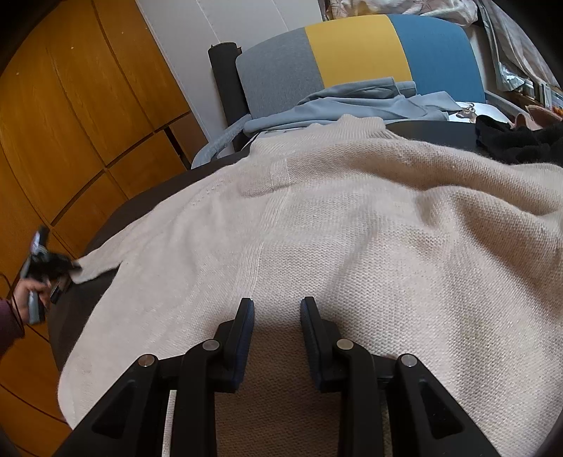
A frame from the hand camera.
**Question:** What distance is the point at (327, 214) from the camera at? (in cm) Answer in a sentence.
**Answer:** It's about 17.7 cm away.

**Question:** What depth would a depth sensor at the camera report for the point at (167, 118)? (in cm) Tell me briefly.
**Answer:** Maybe 101.9 cm.

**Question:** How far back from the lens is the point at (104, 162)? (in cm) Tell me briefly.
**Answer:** 71.5 cm.

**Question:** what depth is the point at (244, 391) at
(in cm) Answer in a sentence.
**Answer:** I'd say 10.2 cm.

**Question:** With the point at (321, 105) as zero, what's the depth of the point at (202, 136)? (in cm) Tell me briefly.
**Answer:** Something like 67.7 cm.

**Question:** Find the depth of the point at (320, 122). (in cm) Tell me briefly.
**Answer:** Estimated at 60.6 cm.

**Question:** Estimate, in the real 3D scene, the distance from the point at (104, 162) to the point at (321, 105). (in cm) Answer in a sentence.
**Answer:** I get 97.3 cm.

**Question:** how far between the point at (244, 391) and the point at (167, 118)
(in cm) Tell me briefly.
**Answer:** roughly 140.5 cm

